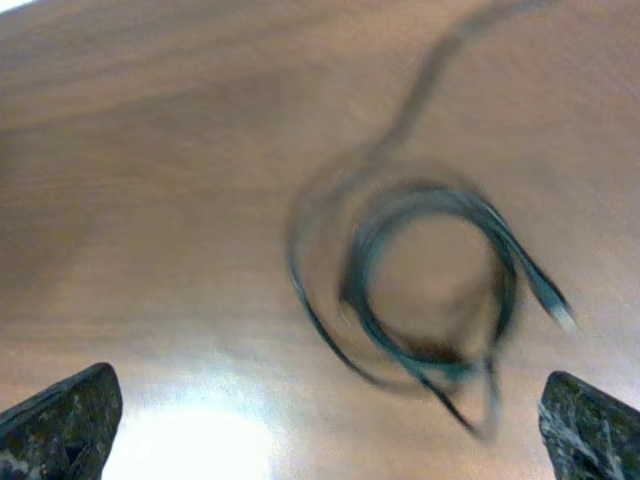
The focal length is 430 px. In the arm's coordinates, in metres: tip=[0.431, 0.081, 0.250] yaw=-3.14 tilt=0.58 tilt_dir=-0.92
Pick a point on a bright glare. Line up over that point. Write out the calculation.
Bright glare: pixel (182, 442)
Where the gripper would land: (458, 290)
Gap right in the picture ≈ -0.274 m
Gap up in the picture ≈ -0.168 m
Picture right, in the arm's axes = (cos(yaw), sin(yaw)) = (cos(-3.14), sin(-3.14)) = (-1.000, -0.002)
Picture up, in the arm's axes = (-sin(yaw), cos(yaw)) = (0.002, -1.000)
Move = gap right * picture right + gap up * picture up = -0.274 * (-1.000, -0.002) + (-0.168) * (0.002, -1.000) = (0.274, 0.169) m
Goal = tip + move = (0.431, 0.081) + (0.274, 0.169) = (0.705, 0.250) m
Length of the move = sqrt(0.274^2 + 0.169^2) = 0.322 m
Lined up already (within 0.02 m)? 0.322 >= 0.02, so no
